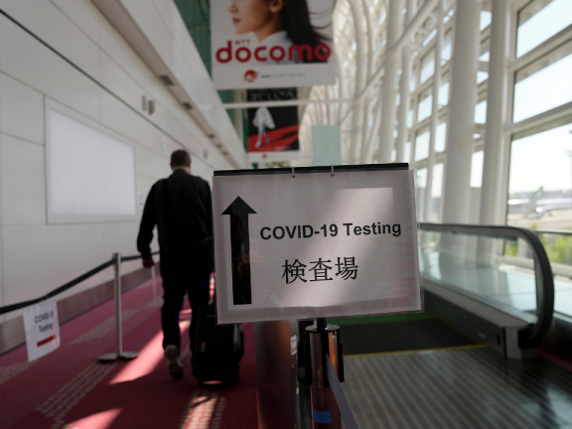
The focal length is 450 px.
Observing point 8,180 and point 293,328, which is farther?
point 8,180

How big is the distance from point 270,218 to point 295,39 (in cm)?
629

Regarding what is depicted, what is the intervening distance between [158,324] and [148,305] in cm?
140

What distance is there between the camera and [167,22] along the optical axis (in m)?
10.2

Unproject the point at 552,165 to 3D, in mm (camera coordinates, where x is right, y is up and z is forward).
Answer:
(4327, 797, 7087)

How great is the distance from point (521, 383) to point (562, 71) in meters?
5.67

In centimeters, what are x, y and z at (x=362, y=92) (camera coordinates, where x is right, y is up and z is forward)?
(290, 457, 1666)

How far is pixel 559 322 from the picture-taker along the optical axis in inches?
144

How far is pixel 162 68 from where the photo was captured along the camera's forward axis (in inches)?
385

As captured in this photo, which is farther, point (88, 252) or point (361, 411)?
point (88, 252)

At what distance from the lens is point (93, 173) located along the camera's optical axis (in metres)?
6.63

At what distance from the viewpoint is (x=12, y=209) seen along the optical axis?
4.57m

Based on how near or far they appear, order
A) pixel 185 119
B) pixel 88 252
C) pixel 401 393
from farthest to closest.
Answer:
pixel 185 119 → pixel 88 252 → pixel 401 393

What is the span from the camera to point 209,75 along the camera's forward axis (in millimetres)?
16308

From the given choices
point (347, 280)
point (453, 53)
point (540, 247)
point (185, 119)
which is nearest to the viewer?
point (347, 280)

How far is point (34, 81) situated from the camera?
500 centimetres

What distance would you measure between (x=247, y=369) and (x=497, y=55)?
279 inches

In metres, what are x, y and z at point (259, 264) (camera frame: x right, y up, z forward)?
(-0.09, -0.17, 1.48)

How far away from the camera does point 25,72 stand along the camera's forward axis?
4.84 m

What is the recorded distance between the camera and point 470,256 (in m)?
5.01

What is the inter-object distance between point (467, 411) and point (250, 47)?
6.10 m

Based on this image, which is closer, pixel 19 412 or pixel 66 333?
pixel 19 412

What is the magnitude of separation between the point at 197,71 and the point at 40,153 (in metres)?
9.34
